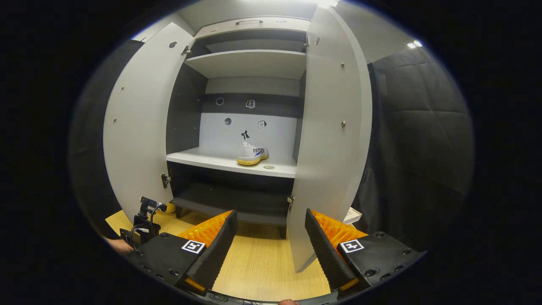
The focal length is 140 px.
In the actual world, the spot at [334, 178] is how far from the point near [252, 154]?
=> 30.8 cm
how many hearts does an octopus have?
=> Three
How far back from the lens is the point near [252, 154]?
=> 43.0 cm
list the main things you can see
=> Cabinet, shelves, white footwear, gripper fingers, square tags, dark curtains, wood surface
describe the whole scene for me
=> A fisheye view looks into a pale cabinet with both doors swung open and mostly empty shelves. White footwear with a yellowish sole sits on the middle shelf, in front of a panel with black and white markers. Two orange and black gripper fingers with square tags reach in from the bottom, above a light wood surface.
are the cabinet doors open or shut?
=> Wide open
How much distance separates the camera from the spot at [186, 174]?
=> 52.8 cm
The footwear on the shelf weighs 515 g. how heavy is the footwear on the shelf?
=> It weighs 515 g.
